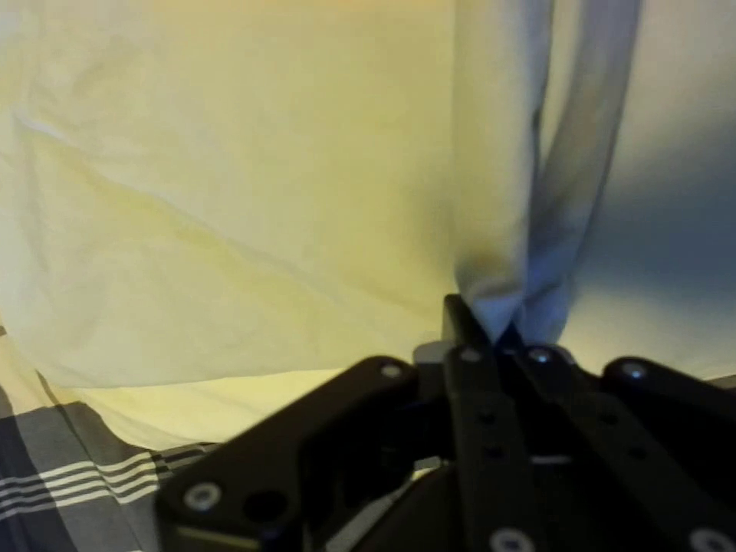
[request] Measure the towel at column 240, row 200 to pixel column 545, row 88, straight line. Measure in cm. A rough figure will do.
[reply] 12 cm
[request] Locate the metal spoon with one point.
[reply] No metal spoon in this image
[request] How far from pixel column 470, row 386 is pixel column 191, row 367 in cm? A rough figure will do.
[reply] 21 cm
